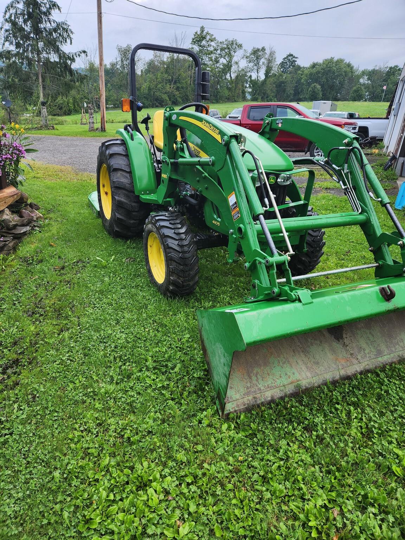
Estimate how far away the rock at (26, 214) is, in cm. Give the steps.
Edges: (18, 212), (34, 216)
Physical size ≈ 23.5 cm
Size in the image = √((34 - 18)² + (216 - 212)²) = 16 px
Focal length ≈ 360 px
Distance from the camera = focal length × physical size / size in the image = 360 × 23.5 / 16 = 528.8 cm
